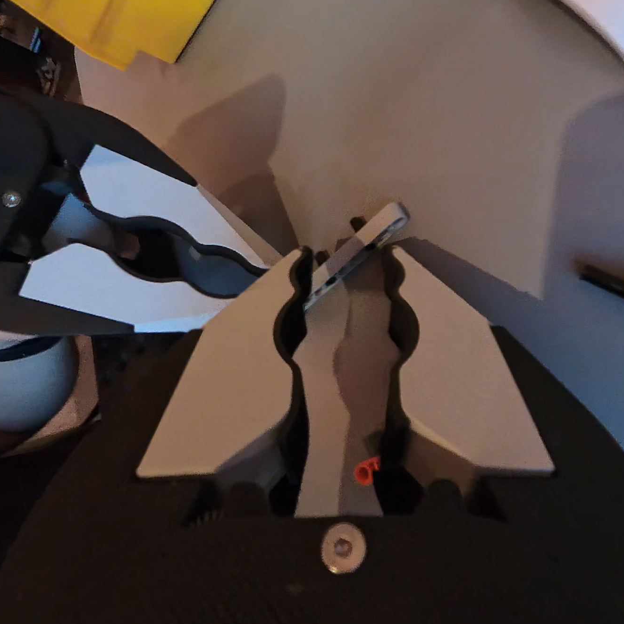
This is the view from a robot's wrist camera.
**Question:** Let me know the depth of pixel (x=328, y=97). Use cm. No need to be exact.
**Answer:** 18 cm from the camera.

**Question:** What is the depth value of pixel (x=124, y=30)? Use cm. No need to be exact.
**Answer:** About 25 cm.

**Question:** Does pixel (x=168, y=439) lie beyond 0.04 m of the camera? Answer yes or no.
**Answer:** yes

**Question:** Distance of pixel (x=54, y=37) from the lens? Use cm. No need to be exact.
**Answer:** Roughly 276 cm.

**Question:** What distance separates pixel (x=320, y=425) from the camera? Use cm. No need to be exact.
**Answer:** Somewhere near 17 cm.

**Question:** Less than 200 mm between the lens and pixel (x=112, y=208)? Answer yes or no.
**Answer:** yes

